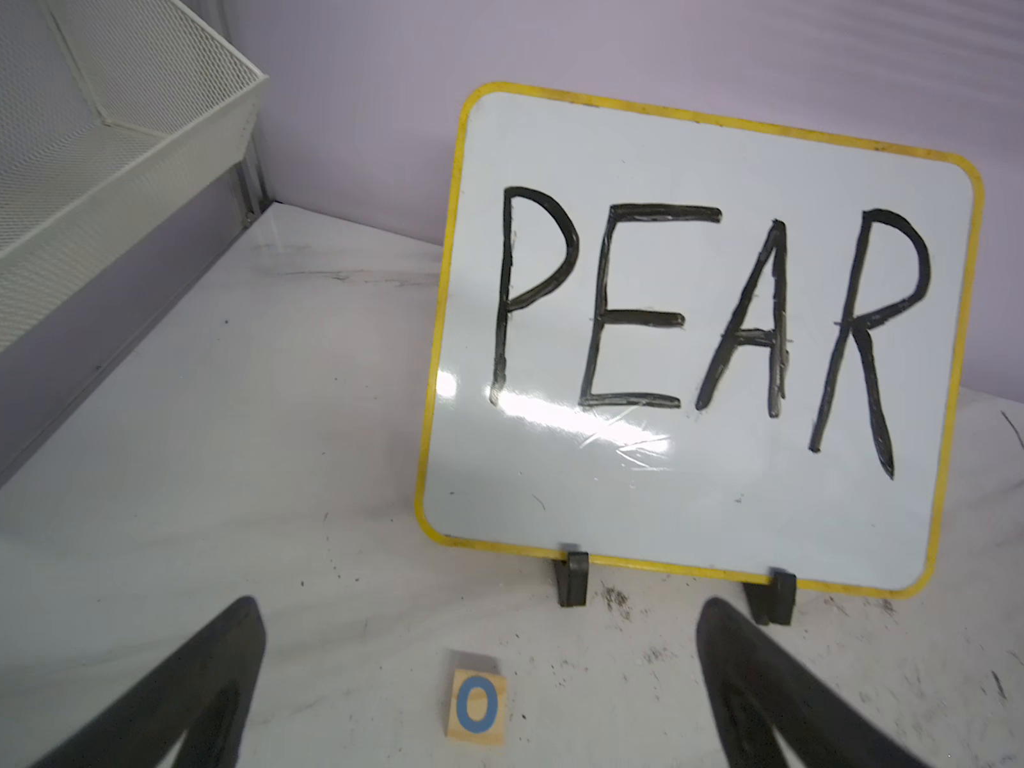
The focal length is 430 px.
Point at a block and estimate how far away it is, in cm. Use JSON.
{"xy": [477, 721], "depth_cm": 23.0}
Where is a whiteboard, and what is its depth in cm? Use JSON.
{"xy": [656, 425], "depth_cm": 28.2}
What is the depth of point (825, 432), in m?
0.286
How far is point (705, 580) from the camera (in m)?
0.309
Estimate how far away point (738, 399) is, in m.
0.284
